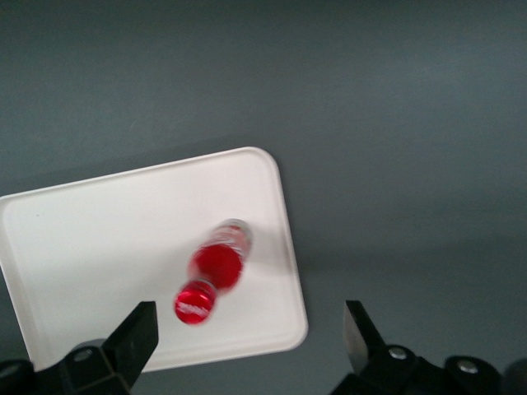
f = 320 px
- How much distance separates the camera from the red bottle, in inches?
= 10.3
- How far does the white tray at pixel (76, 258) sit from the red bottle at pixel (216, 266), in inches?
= 10.1
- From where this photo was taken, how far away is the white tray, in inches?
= 16.2
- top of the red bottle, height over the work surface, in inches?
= 7.7
